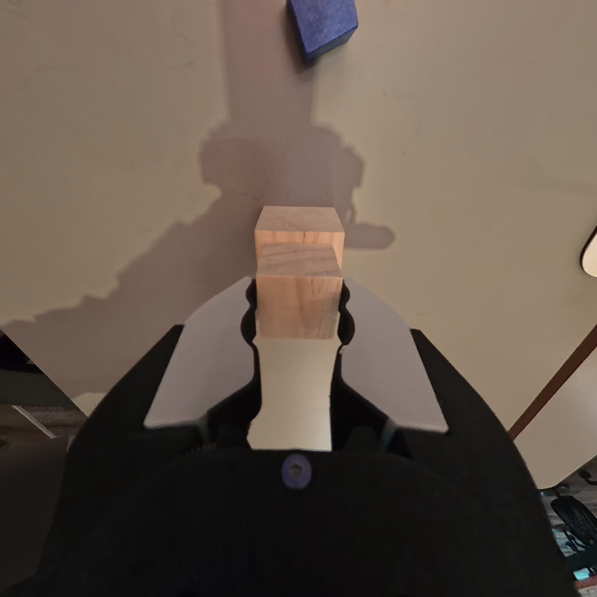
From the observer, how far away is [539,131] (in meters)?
0.154

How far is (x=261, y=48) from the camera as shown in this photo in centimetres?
13.2

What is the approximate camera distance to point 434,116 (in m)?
0.150

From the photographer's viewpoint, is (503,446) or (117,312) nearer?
(503,446)

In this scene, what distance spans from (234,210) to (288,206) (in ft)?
0.129

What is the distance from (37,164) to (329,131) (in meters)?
0.189

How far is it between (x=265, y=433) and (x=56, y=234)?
0.327 metres

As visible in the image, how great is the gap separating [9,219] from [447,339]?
0.383 m

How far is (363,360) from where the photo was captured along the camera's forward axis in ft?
0.259

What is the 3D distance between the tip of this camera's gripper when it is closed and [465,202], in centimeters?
13.7

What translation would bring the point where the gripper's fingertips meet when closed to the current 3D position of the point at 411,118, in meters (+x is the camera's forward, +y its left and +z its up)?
(0.006, -0.068, 0.099)

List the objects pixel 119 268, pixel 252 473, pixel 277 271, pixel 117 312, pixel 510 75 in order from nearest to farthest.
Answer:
pixel 252 473 < pixel 277 271 < pixel 510 75 < pixel 119 268 < pixel 117 312

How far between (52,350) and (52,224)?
0.495 feet

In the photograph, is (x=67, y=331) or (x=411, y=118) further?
(x=67, y=331)

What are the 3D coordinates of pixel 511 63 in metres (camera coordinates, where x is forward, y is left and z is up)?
(0.136, -0.116, 0.128)

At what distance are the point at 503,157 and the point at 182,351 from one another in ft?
0.713

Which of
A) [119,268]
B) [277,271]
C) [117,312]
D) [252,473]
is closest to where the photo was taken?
[252,473]

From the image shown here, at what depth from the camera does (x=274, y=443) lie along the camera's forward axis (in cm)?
37.6

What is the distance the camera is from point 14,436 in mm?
1767

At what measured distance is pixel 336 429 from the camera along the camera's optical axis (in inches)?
11.68

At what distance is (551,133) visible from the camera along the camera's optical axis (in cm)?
15.5

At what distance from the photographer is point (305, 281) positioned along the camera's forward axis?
0.371ft

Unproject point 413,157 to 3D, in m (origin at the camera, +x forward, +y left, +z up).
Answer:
(0.162, -0.074, 0.091)

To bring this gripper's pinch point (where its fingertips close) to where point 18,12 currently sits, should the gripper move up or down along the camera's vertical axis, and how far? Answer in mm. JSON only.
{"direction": "up", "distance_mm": 132}

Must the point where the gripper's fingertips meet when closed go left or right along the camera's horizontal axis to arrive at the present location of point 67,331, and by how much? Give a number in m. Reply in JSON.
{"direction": "left", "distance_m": 0.226}

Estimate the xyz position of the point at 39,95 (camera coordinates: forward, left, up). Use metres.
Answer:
(0.142, 0.147, 0.115)

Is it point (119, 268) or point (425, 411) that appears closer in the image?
point (425, 411)
